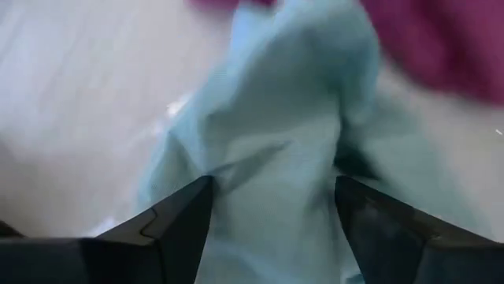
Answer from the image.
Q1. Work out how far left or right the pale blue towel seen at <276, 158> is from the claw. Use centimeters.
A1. Left 0.1cm

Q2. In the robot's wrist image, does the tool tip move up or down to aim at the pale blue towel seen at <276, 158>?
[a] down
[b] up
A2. b

